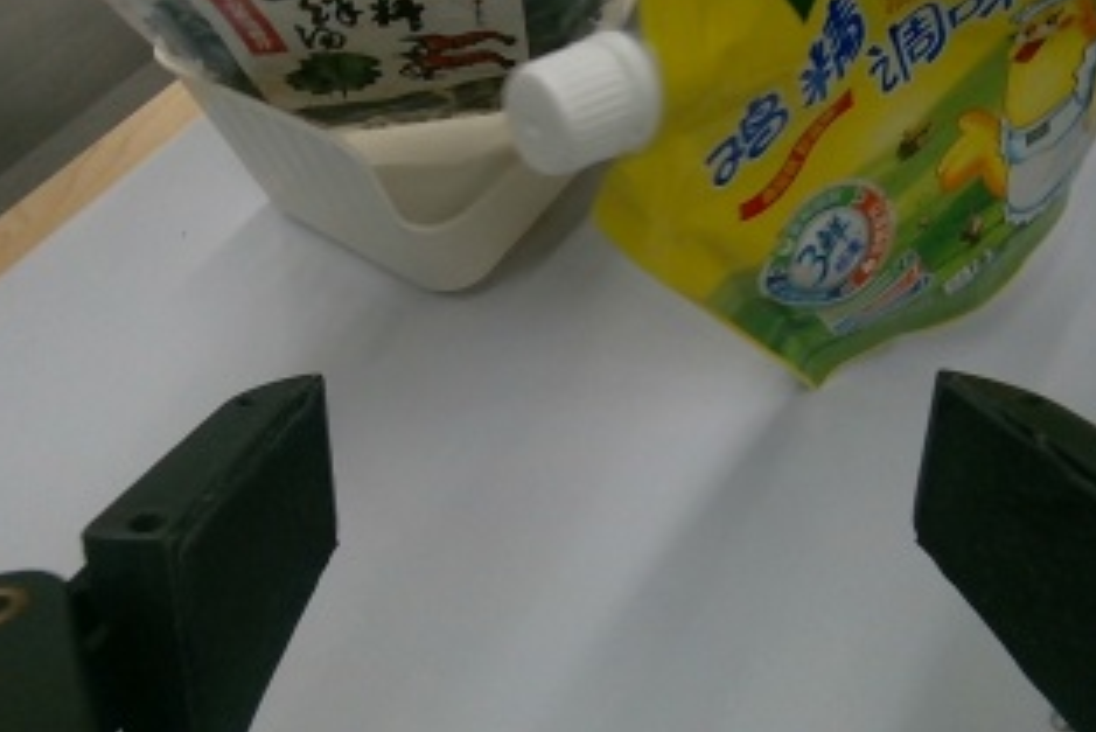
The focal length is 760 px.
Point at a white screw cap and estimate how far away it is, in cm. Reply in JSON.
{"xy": [583, 92], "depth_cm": 12.6}
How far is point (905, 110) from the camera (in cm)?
19.1
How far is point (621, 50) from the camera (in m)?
0.130
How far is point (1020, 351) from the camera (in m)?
0.280
